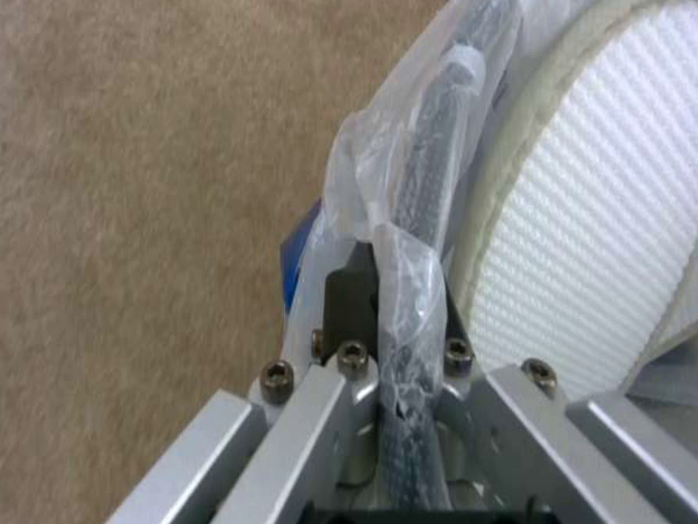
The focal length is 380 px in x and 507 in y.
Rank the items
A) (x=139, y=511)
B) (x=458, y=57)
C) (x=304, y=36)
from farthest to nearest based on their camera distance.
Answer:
(x=304, y=36) > (x=458, y=57) > (x=139, y=511)

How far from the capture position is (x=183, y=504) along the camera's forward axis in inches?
2.41

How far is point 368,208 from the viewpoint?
0.121 m

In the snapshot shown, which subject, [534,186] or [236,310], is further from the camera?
[236,310]

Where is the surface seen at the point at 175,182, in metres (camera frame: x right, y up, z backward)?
(-0.159, 0.054, -0.340)

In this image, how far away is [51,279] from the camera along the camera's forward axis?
295 millimetres

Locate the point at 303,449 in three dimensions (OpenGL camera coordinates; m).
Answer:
(-0.008, -0.026, -0.068)

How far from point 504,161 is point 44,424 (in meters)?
0.339

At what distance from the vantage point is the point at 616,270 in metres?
0.166

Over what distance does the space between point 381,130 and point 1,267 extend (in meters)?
0.329

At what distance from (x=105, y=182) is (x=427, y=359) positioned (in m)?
0.332

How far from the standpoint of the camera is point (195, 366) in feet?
1.034

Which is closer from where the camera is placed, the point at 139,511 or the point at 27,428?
the point at 139,511

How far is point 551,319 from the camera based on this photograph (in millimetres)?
159

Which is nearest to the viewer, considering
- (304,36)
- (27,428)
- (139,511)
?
(139,511)

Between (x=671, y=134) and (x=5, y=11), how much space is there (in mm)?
485

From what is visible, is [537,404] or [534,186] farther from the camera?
[534,186]

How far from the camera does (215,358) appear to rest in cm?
32.1

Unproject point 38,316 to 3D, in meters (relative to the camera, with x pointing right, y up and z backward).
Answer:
(-0.245, -0.032, -0.288)

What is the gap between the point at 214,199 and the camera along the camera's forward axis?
1.142 feet

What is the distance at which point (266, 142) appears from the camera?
37.6 cm

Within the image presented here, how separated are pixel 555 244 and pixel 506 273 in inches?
0.94

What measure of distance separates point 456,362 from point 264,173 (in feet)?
1.007
